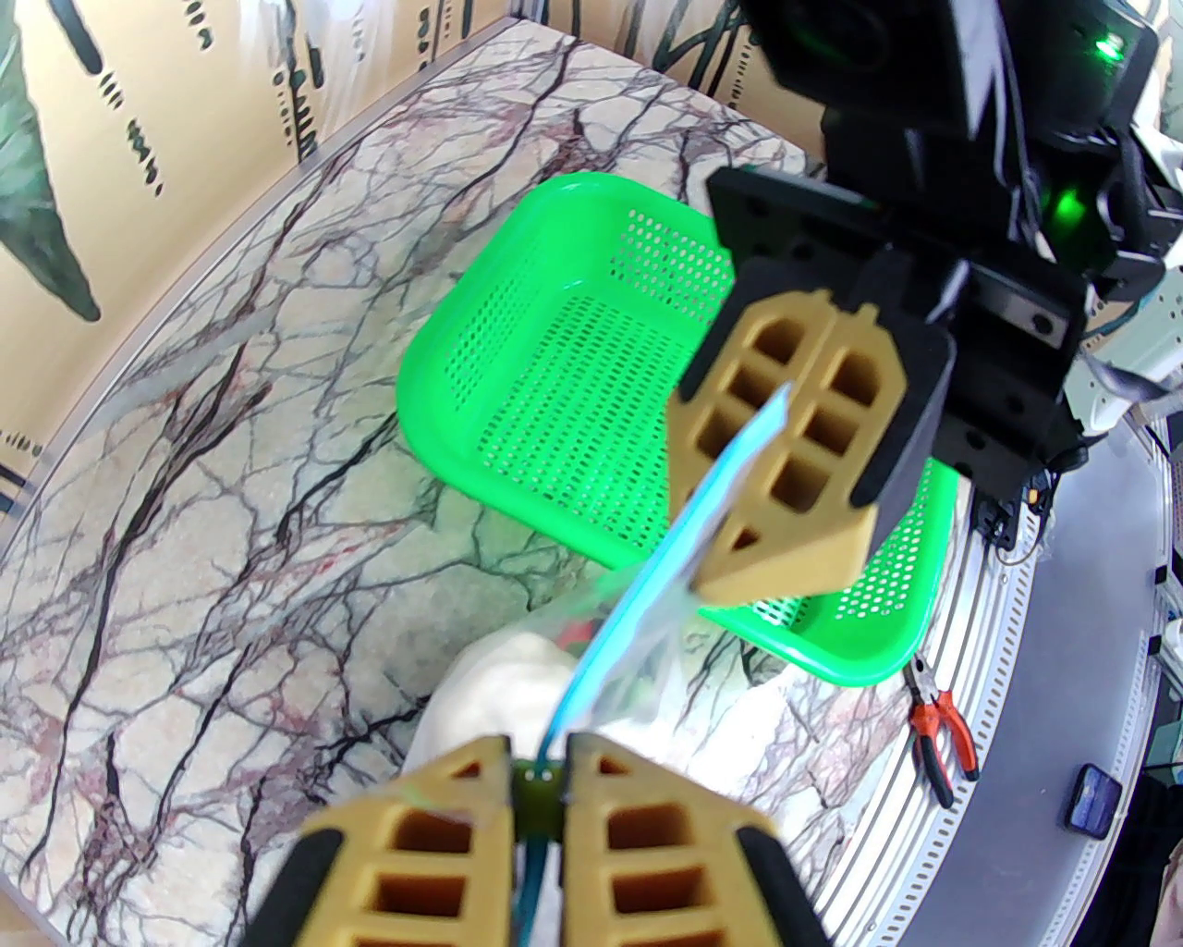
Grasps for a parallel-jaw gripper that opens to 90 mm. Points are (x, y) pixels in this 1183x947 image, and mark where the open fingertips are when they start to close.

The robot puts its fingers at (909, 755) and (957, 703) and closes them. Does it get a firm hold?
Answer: Yes

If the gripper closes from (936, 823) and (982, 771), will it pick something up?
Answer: No

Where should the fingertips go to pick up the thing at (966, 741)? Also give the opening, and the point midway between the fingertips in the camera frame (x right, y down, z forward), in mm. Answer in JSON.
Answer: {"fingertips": [[909, 744], [960, 708]], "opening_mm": 72, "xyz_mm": [338, 230, 396]}

